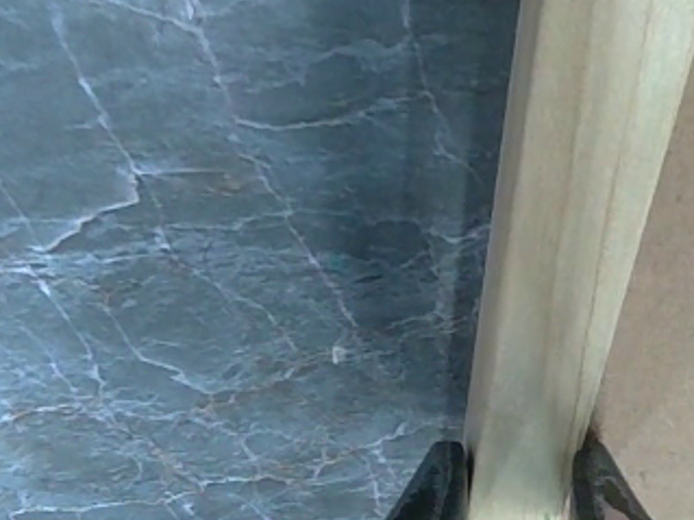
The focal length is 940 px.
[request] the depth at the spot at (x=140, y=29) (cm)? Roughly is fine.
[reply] 11 centimeters
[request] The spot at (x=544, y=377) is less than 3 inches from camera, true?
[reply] no
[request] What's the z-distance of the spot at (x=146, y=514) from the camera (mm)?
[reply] 172 millimeters
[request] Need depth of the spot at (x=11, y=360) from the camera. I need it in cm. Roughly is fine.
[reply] 15 centimeters
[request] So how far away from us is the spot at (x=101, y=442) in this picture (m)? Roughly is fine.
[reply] 0.16 meters
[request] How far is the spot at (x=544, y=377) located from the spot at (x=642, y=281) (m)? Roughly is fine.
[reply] 0.02 meters
